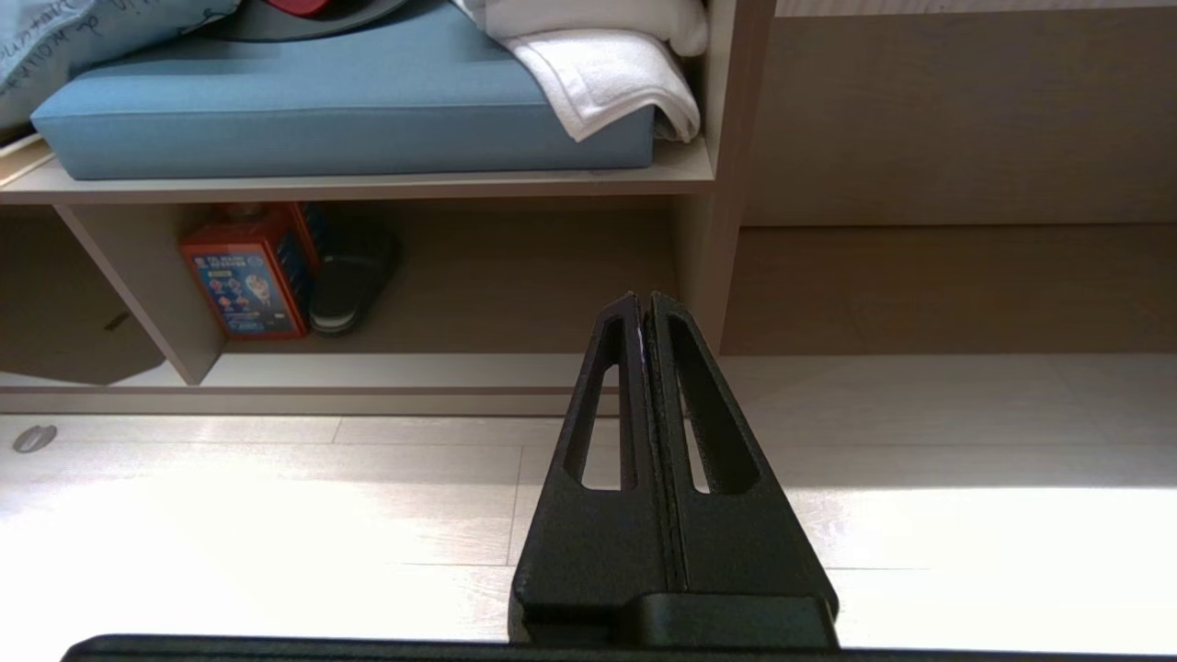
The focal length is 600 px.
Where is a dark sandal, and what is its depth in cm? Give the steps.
Pixel: (354, 279)
Edge pixels: (320, 266), (382, 289)
Size in pixels = √((382 - 320)² + (289 - 266)²) = 66 px
True size ≈ 10.9 cm
Depth = focal length × true size / size in pixels = 600 × 10.9 / 66 = 99.1 cm
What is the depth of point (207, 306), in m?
0.970
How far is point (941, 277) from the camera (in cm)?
115.9
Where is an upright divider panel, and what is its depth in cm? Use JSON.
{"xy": [703, 240], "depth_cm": 75.0}
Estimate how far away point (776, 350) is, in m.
1.044
